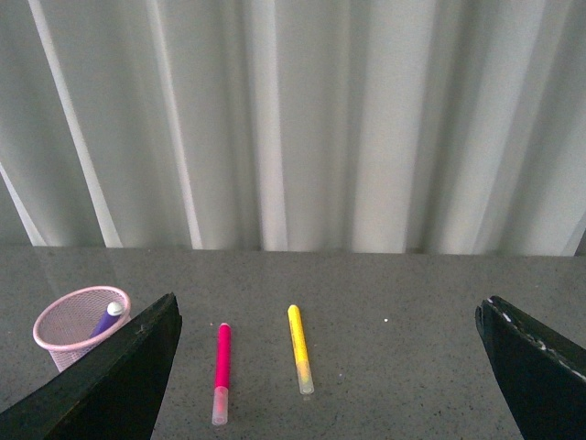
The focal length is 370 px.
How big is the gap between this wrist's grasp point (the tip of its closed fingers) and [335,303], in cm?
44.1

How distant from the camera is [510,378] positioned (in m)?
0.086

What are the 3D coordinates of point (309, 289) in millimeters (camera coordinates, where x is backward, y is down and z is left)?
(-560, 99, -24)

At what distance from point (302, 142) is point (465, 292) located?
335mm

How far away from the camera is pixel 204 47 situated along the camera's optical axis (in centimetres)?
50.6

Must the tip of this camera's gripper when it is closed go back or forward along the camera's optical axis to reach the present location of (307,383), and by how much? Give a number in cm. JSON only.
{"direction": "forward", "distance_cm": 30.3}

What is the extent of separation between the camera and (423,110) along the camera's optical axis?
51.8 cm

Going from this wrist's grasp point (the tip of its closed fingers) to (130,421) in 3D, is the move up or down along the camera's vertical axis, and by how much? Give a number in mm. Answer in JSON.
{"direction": "down", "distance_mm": 19}

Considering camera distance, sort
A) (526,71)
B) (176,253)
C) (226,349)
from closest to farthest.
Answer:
1. (226,349)
2. (526,71)
3. (176,253)

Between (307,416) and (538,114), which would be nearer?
(307,416)

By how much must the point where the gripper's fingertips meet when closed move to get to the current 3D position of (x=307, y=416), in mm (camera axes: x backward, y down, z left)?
(-278, 178, -6)

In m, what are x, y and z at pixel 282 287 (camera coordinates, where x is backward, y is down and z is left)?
(-0.566, 0.097, 0.017)

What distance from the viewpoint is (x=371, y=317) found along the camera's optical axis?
0.502 m

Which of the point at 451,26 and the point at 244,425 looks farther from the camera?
the point at 451,26

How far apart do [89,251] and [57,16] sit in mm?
380

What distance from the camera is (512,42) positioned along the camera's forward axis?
0.468 m

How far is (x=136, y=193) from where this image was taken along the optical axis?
2.105ft

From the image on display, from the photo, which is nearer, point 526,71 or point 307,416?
point 307,416

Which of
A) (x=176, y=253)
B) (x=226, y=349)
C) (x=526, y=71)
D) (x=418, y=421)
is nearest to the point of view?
(x=418, y=421)

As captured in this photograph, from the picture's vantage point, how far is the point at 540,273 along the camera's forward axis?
0.588m

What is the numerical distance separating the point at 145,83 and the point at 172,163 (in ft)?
0.422

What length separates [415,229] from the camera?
2.173 feet

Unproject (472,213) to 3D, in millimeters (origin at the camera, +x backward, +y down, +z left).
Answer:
(-604, -19, -297)

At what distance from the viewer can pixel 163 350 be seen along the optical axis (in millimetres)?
89

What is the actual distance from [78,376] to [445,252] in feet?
2.205

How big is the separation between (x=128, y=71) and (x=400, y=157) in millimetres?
435

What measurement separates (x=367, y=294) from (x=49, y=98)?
1.906 ft
